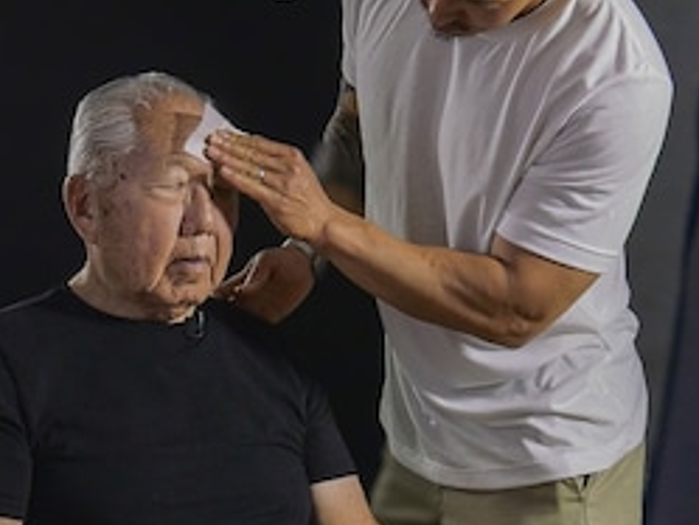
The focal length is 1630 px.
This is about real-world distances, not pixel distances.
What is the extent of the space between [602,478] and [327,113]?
58cm

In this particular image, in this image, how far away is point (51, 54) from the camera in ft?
6.69

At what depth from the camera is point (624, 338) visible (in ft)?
6.95

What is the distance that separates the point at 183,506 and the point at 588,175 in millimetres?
618

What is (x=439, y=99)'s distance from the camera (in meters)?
2.00

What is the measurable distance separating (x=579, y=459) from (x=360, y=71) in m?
0.56

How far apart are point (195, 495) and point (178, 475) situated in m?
0.03

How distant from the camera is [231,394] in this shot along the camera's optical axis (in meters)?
1.92

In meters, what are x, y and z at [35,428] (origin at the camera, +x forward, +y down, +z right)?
(1.82, 0.19, -0.36)

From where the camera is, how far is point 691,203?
2778 mm

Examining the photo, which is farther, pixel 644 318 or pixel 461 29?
pixel 644 318

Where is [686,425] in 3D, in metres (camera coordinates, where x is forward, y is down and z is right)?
(2.77, 0.28, 0.57)

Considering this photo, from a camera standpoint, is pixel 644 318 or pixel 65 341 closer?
pixel 65 341

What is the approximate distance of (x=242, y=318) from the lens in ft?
6.43

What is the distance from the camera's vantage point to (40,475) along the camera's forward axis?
182 cm

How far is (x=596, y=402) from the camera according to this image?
6.79 ft

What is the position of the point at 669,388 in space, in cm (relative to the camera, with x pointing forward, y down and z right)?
(281, 22, 55)

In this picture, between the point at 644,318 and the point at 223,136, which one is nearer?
the point at 223,136

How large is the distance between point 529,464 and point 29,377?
24.9 inches

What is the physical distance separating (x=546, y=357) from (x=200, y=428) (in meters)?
0.45

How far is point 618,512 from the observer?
82.4 inches
